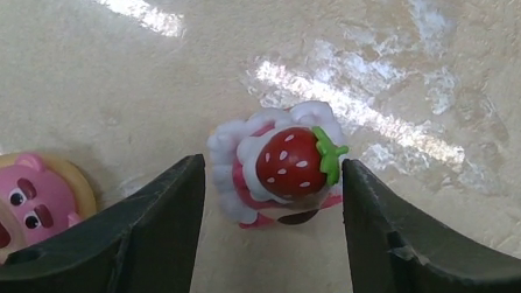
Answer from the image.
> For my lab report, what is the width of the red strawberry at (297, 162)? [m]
0.020 m.
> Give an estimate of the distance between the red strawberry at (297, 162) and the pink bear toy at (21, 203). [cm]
9.6 cm.
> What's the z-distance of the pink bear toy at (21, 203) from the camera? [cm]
14.9 cm.
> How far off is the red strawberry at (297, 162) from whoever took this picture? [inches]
4.9 in.
